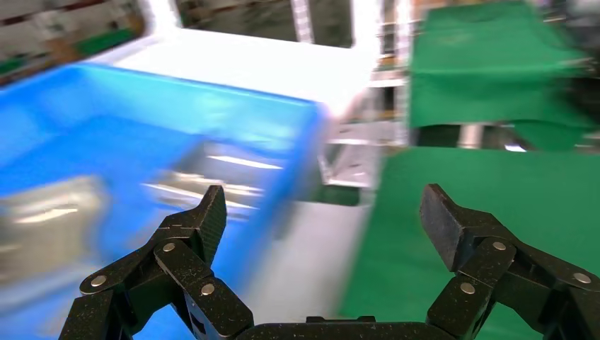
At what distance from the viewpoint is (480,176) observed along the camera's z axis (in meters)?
0.681

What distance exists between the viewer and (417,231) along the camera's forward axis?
0.587 metres

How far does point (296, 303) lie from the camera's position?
626 millimetres

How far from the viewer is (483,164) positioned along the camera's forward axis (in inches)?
28.06

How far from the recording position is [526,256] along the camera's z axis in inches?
4.01
